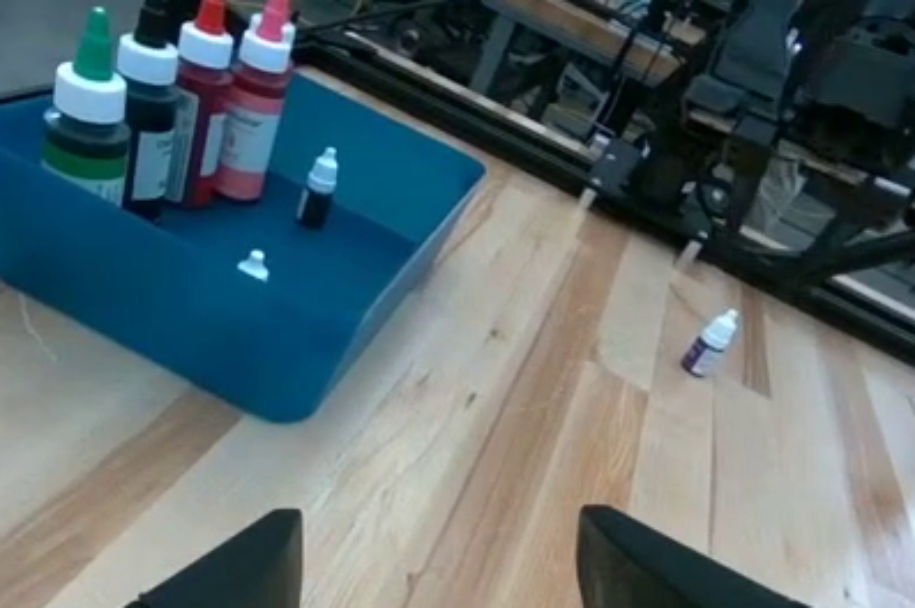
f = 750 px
- How much approach distance remains between the fingertips and the smaller dark bottle seen at (314, 208)? Measure in millimeters. Number only.
= 393
- Would the gripper have to move left or right to meet the smaller dark bottle seen at (314, 208)?
= left
- Distance the end effector must still advance to draw level with the blue tray seen at (259, 339)? Measure in millimeters. Number only.
= 197
- Figure out the distance from the fingertips to the black-labelled bottle seen at (84, 153). Measure in millimeters. Number only.
= 274
- Does the TCP fall short of the white cap seen at (88, 100) after 100 millimetres along its heading? (Y/N)
= Y
- Shift needed to aim at the white cap seen at (88, 100), excluding any forward motion? Measure in millimeters. Number only. Positive means right and down.
= (-128, -73)
